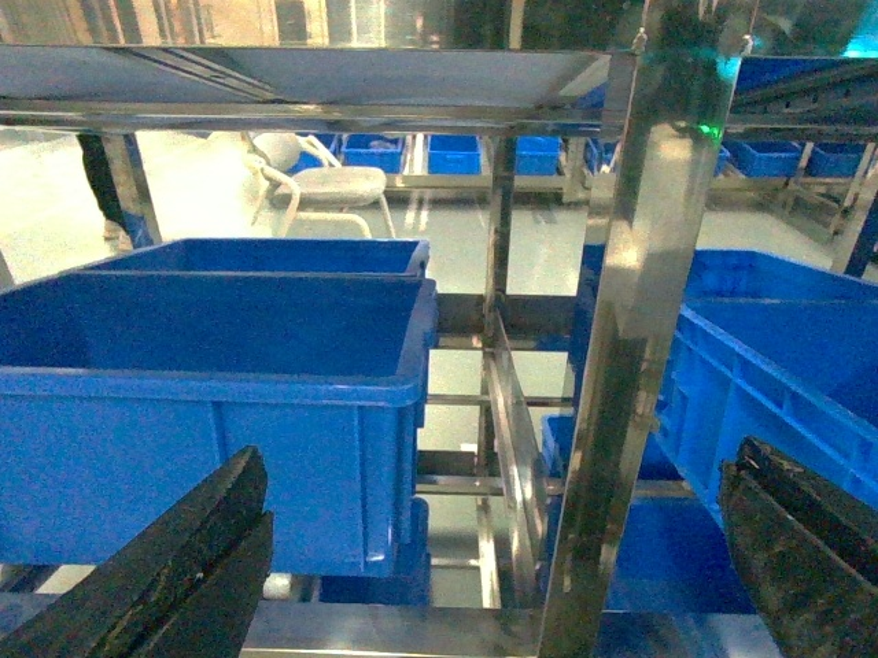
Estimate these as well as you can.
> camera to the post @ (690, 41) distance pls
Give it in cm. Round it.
19 cm
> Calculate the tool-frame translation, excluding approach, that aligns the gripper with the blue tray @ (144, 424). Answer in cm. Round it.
Left: 22 cm, then down: 18 cm
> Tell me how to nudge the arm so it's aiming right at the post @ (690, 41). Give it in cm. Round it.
Right: 7 cm, then up: 6 cm
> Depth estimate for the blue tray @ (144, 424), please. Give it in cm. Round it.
39 cm
